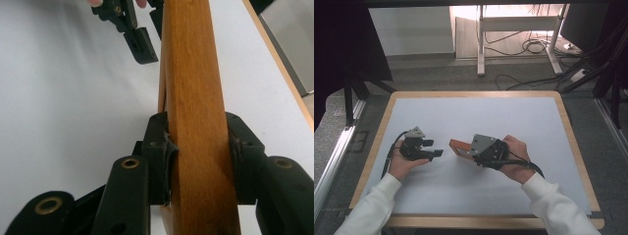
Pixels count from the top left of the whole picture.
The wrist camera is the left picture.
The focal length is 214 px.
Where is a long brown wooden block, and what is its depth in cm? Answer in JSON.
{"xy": [193, 98], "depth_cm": 8.6}
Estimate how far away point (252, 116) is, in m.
0.343
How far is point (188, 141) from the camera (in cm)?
8.0
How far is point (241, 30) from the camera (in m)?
0.422
